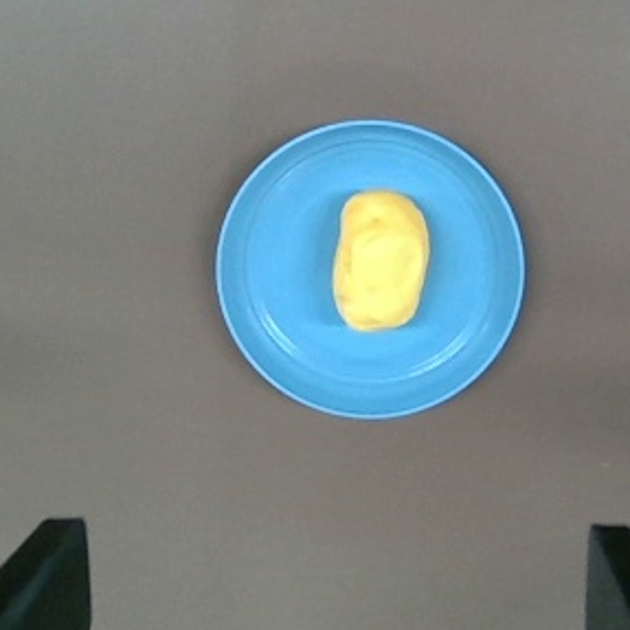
teleop here, will the plate fit between the pads at 0.093 m open? Write 1 for yes and 0 for no.
0
